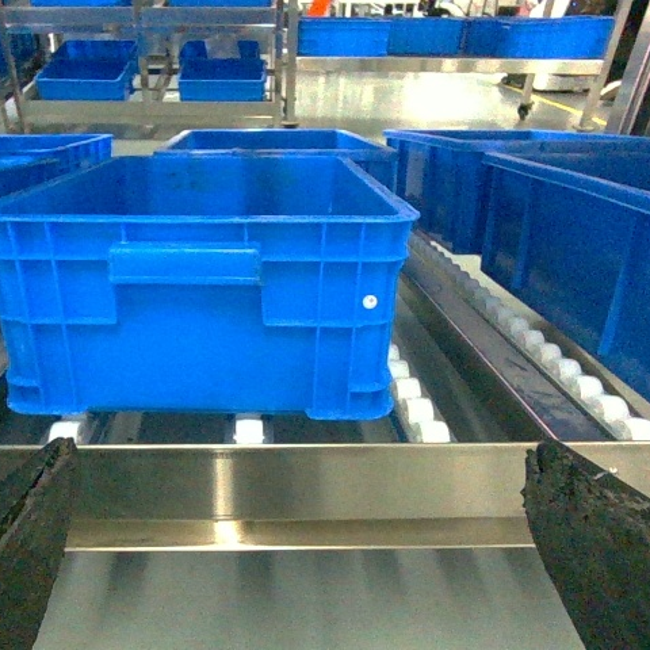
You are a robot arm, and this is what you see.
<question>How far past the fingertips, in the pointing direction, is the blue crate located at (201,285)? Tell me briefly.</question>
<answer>275 mm ahead.</answer>
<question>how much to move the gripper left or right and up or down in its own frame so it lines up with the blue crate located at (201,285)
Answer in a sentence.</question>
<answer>The gripper should go 48 mm to the left and 93 mm down.</answer>
